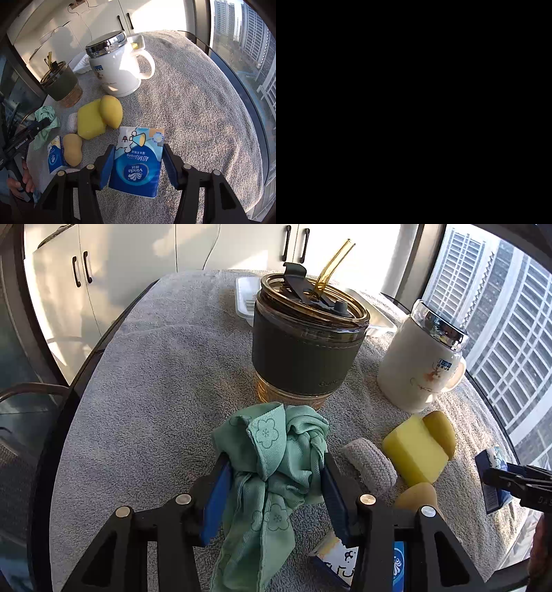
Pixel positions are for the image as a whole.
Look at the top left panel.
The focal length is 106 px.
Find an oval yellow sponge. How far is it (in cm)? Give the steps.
Position in the image: (111, 111)
Edge pixels: (111, 95), (111, 127)
Apparent size = 127 - 95 = 32 px
Real size: about 5.3 cm
Depth = focal length * real size / apparent size = 106 * 5.3 / 32 = 17.6 cm
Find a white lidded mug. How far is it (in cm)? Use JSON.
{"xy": [117, 65], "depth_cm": 15.4}
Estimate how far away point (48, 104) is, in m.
0.31
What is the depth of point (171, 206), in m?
0.10
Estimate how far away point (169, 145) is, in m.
0.15
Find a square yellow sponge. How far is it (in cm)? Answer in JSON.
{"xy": [90, 120], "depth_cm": 17.1}
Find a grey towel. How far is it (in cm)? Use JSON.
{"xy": [198, 103], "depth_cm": 16.7}
